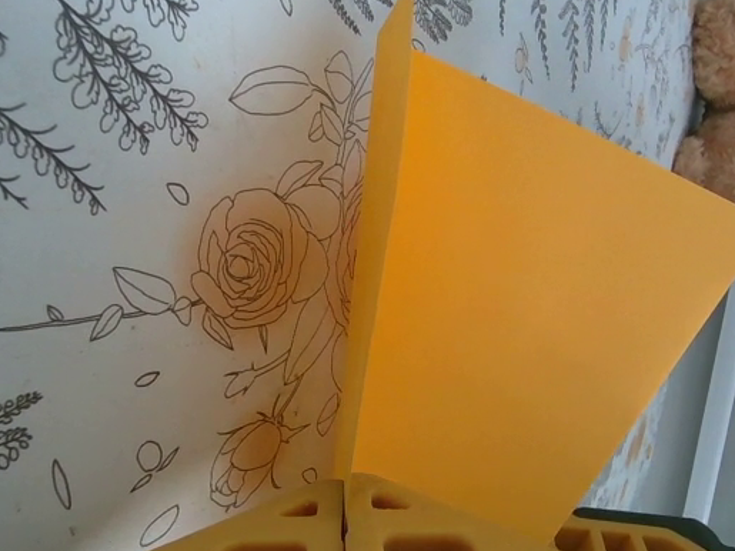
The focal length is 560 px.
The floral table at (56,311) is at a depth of 7 cm.
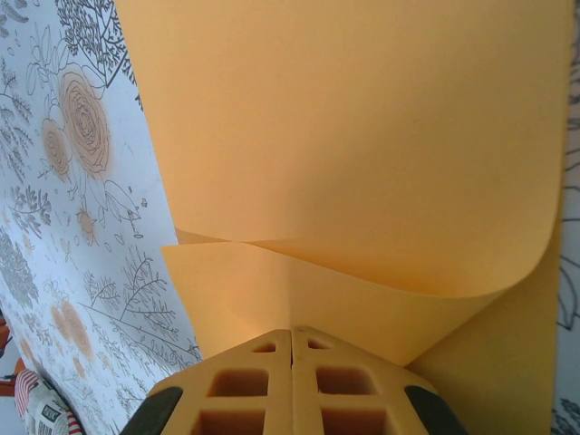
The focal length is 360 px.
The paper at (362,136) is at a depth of 6 cm.
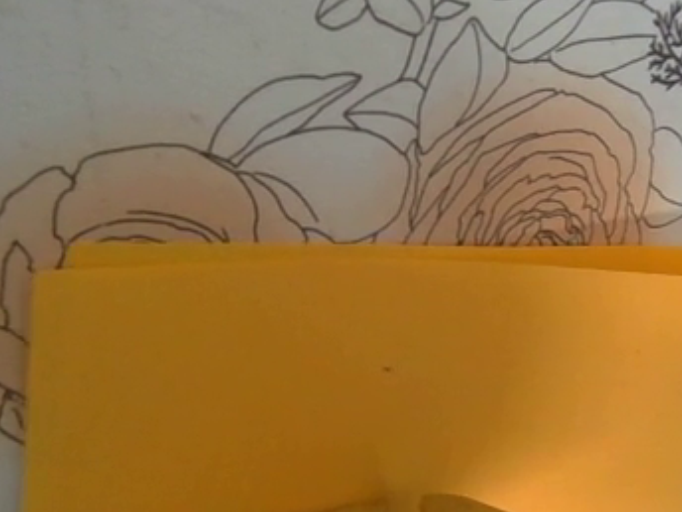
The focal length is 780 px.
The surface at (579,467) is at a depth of 10 cm.
